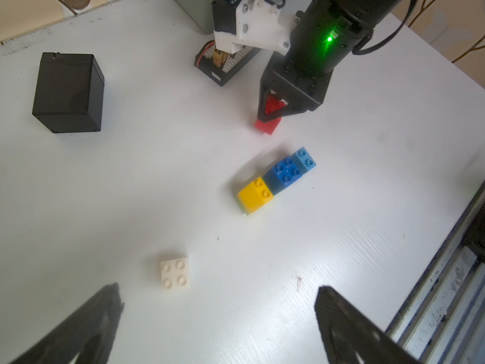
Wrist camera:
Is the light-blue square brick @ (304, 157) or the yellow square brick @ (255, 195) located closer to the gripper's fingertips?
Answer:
the yellow square brick
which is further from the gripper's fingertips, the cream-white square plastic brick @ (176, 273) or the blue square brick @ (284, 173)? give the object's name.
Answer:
the blue square brick
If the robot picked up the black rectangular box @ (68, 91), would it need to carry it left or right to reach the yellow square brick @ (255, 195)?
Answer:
right
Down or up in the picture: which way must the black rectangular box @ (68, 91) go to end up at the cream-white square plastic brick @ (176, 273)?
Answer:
down
